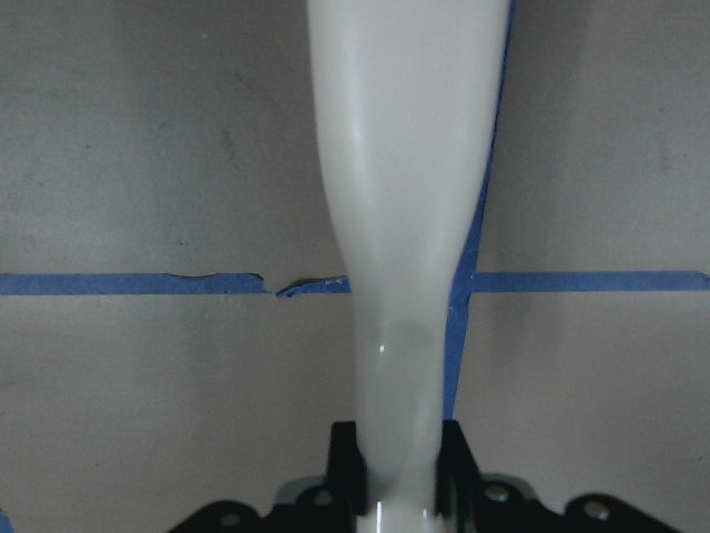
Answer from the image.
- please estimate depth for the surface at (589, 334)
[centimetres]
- Roughly 23.6 cm from the viewpoint.
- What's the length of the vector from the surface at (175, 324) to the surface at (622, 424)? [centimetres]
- My estimate is 22.9 cm.
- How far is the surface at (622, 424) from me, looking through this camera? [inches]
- Looks like 10.5 in.
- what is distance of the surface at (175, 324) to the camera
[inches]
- Its depth is about 8.8 in.
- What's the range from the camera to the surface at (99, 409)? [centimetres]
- The depth is 24.4 cm.
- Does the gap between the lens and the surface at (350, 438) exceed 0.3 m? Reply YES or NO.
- NO
